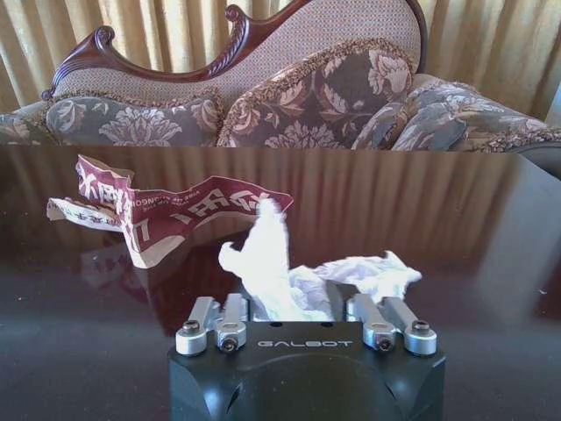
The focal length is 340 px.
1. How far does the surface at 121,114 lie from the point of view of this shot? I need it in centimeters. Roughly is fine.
135 cm
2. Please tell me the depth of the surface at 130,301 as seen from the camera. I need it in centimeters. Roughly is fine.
22 cm
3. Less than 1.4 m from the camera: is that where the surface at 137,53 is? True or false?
false
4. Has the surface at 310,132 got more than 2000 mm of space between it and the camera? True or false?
false
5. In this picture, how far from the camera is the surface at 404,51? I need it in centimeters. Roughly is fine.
126 cm
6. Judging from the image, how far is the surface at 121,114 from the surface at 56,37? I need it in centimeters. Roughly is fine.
110 cm
